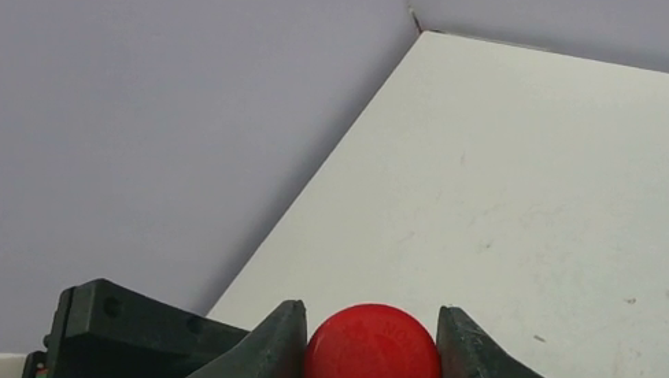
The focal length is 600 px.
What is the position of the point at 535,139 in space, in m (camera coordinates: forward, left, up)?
(0.701, -0.240, 0.060)

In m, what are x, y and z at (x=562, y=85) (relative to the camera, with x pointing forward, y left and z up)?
(0.731, -0.284, 0.128)

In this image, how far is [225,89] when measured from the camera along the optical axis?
0.720 meters

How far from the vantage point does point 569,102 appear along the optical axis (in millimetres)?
711

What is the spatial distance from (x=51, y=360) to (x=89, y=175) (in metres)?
0.466

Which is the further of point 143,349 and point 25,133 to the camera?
point 25,133

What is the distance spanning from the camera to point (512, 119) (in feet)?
2.409

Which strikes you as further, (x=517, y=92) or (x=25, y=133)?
(x=517, y=92)

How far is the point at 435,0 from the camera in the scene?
84.5cm

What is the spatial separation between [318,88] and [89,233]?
0.345 m

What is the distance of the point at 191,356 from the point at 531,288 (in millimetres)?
448

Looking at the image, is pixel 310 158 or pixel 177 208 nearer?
pixel 177 208

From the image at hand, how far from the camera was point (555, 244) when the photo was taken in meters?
0.606

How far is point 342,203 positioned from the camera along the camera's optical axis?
78.2cm

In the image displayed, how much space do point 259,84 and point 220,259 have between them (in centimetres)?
22.9

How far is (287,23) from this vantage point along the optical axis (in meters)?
0.756

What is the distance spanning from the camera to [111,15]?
612mm

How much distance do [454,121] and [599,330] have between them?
13.45 inches

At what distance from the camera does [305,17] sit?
771 millimetres

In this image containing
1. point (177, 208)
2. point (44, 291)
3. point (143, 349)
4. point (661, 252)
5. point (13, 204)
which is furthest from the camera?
point (177, 208)

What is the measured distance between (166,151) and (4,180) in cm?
16.5

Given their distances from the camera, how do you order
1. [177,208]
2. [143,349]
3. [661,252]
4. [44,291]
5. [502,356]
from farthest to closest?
[177,208], [44,291], [661,252], [143,349], [502,356]

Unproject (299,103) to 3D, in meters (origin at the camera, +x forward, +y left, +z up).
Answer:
(0.801, 0.044, 0.111)
